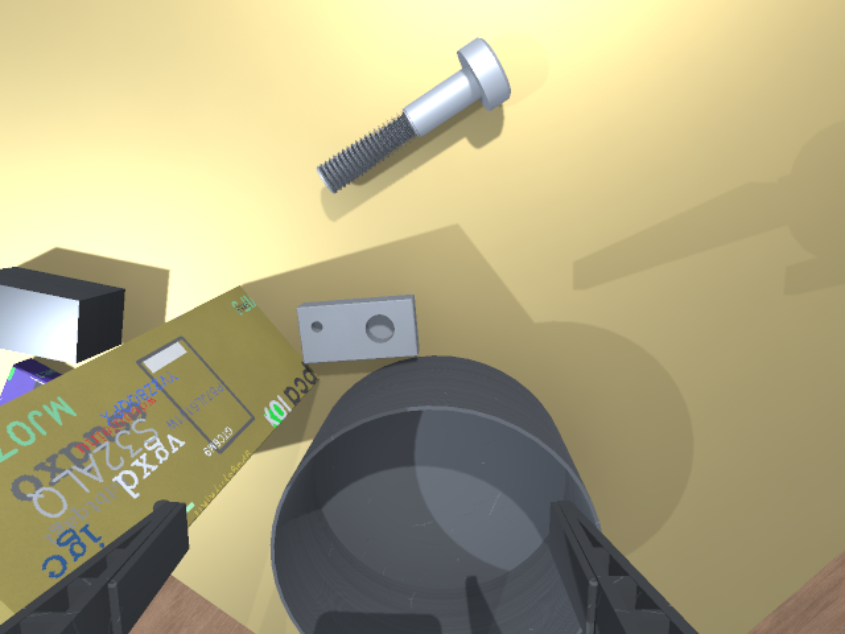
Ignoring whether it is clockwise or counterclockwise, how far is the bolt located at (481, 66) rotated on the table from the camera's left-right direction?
32°
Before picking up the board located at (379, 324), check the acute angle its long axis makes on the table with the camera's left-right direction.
5°
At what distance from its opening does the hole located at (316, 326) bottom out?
0.7 centimeters
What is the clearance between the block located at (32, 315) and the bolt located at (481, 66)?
13.0 centimeters
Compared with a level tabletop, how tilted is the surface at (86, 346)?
90°
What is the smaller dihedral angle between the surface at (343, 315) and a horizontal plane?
0°
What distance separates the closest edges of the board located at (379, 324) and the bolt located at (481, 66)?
5.5 centimeters
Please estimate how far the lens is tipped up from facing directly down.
13°
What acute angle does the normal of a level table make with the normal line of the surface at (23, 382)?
0°
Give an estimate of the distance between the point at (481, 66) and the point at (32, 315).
24.4 centimeters
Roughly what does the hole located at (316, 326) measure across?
0.6 centimeters
